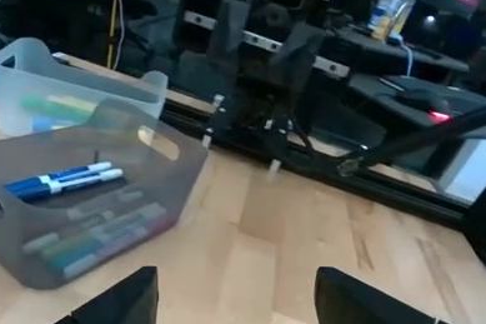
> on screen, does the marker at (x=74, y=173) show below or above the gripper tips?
Above.
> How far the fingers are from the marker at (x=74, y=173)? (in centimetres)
33.8 cm.
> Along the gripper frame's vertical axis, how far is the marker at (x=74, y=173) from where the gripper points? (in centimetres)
4.6 cm down.
